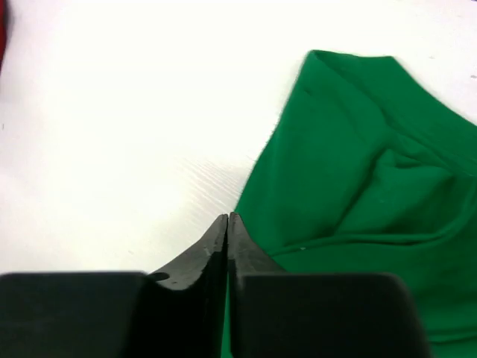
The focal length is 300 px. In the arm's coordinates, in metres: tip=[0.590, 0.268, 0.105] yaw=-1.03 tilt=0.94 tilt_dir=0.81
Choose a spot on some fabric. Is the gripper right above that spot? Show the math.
Fabric: at (361, 186)
Going straight down, the gripper lands at: (260, 210)
Offset right in the image ≈ 0.063 m
Offset up in the image ≈ 0.016 m
Image right, in the arm's axes = (cos(yaw), sin(yaw)) = (cos(-1.03), sin(-1.03)) = (0.515, -0.857)
Image up, in the arm's axes = (-sin(yaw), cos(yaw)) = (0.857, 0.515)
Move = offset right * image right + offset up * image up = 0.063 * (0.515, -0.857) + 0.016 * (0.857, 0.515) = (0.046, -0.046) m
Goal = tip + move = (0.590, 0.268) + (0.046, -0.046) = (0.636, 0.222) m
Distance to move = sqrt(0.046^2 + (-0.046)^2) = 0.065 m
Lined up (within 0.02 m)? 0.065 >= 0.02, so no
